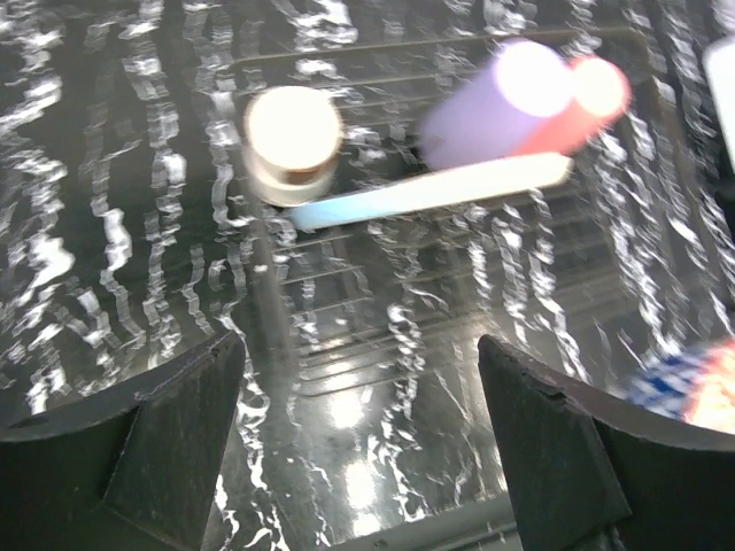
camera-nearest of the spot at pixel <457, 110> and the lavender cup seen at <505, 103>: lavender cup seen at <505, 103>
the spot at pixel <333, 165> vs the spot at pixel <116, 231> farther: spot at pixel <333, 165>
range the lavender cup seen at <505, 103> to the spot at pixel <116, 231> (cm): 34
